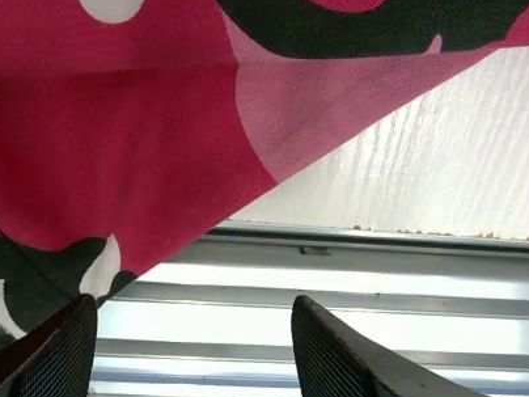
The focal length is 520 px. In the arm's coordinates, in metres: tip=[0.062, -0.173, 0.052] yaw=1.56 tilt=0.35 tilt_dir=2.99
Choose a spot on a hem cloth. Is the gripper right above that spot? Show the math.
Hem cloth: pixel (85, 105)
Where the gripper would land: (186, 247)
Gap right in the picture: about -0.029 m
Gap up in the picture: about 0.051 m
Picture right, in the arm's axes = (cos(yaw), sin(yaw)) = (cos(1.56), sin(1.56)) = (0.011, 1.000)
Picture up, in the arm's axes = (-sin(yaw), cos(yaw)) = (-1.000, 0.011)
Move = gap right * picture right + gap up * picture up = -0.029 * (0.011, 1.000) + 0.051 * (-1.000, 0.011) = (-0.051, -0.028) m
Goal = tip + move = (0.062, -0.173) + (-0.051, -0.028) = (0.011, -0.201) m
Length of the move = sqrt((-0.051)^2 + (-0.028)^2) = 0.058 m
Lined up (within 0.02 m)? 0.058 >= 0.02, so no
